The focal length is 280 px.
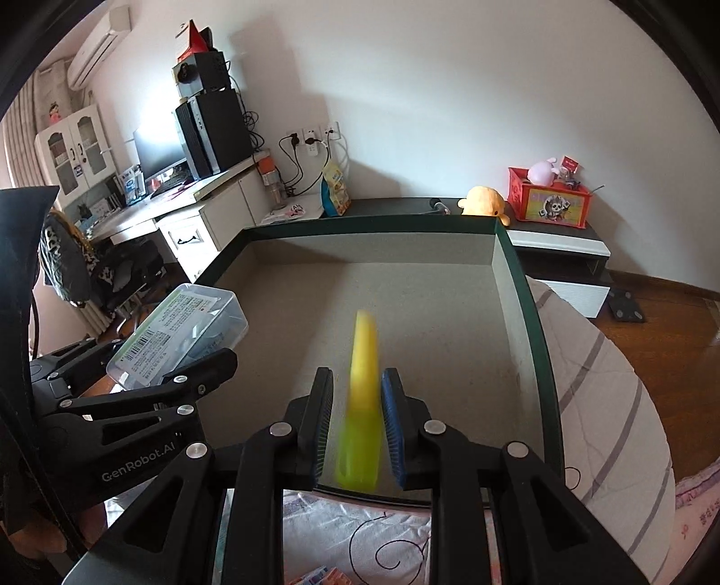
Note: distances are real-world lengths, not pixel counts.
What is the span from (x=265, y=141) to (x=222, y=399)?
1.286m

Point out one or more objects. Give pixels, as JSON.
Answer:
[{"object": "quilted bed", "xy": [598, 387]}]

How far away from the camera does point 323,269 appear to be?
292 millimetres

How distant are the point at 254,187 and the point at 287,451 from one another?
4.005ft

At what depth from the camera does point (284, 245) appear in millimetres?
293

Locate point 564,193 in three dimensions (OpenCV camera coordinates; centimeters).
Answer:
(77.4, -42.3, 73.9)

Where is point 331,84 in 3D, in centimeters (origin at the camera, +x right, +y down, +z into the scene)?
(-9.4, -91.7, 85.9)

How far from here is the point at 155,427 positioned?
2.82 inches

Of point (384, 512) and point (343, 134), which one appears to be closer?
point (384, 512)

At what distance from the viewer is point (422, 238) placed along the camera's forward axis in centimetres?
25.4

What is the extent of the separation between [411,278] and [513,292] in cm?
10.3

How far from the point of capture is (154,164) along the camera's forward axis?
1.102 m

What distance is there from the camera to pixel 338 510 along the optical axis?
0.129 meters

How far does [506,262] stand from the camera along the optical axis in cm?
19.8

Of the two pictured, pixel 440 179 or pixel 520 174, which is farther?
pixel 440 179

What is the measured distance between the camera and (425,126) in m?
0.910

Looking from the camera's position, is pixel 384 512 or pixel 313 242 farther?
pixel 313 242

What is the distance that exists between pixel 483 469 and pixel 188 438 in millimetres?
99
